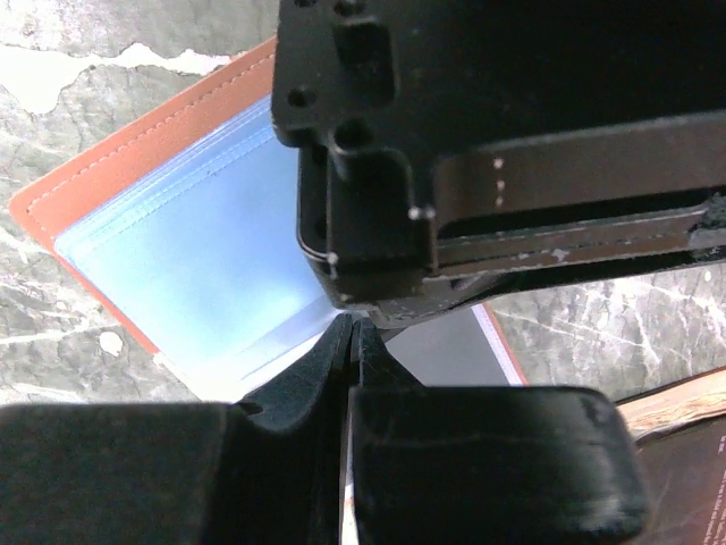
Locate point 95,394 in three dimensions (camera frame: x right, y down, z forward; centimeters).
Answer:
(-9.4, 4.2, 15.0)

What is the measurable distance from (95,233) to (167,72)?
4.9 cm

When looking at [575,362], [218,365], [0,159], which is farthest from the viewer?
[575,362]

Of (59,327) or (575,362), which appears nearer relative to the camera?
(59,327)

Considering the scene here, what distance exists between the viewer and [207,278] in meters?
0.138

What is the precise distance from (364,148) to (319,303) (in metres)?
0.114

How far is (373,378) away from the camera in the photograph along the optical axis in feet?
0.294

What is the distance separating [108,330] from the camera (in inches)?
5.63

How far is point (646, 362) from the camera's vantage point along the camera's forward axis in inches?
7.71

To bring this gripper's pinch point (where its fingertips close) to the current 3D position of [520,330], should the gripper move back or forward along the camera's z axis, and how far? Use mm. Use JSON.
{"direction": "forward", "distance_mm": 26}

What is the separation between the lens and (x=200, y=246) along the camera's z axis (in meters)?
0.134

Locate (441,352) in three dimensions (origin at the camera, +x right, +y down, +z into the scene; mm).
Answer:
(27, 32, 172)

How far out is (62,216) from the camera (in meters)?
0.124

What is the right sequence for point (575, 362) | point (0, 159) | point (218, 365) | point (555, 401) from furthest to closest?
point (575, 362) → point (218, 365) → point (0, 159) → point (555, 401)

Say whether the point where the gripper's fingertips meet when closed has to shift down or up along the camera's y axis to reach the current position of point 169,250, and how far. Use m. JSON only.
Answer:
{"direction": "up", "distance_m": 0.022}

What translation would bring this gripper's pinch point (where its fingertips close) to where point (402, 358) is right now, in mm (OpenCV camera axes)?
(15, 17, 19)

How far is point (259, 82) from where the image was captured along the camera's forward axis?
0.123 m

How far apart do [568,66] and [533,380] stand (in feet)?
0.553

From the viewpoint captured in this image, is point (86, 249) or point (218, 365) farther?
point (218, 365)

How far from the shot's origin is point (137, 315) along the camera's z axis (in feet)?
0.445

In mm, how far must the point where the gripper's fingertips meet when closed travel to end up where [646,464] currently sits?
147

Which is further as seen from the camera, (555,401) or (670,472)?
(670,472)

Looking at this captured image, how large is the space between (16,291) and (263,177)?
83mm

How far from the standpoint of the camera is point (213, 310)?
14.3 centimetres

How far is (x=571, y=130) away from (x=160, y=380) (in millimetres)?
154

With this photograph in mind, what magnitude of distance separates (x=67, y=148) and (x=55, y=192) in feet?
0.043

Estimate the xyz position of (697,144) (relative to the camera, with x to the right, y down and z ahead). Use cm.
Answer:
(3.0, -1.1, 4.0)
